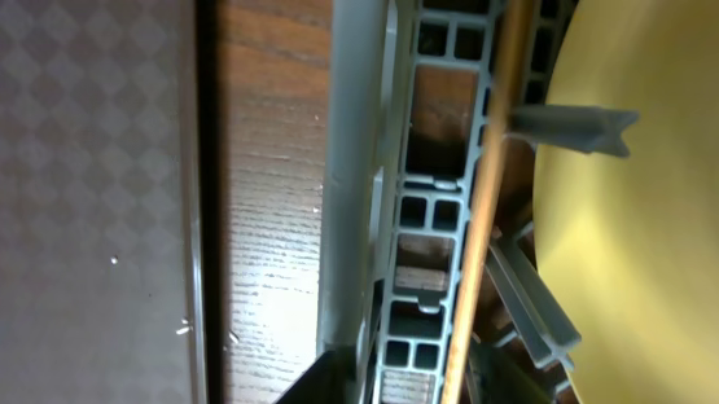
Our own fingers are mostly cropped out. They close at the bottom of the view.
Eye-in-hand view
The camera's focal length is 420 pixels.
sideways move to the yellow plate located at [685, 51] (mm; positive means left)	-100
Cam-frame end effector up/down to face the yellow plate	up
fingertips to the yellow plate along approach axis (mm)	91
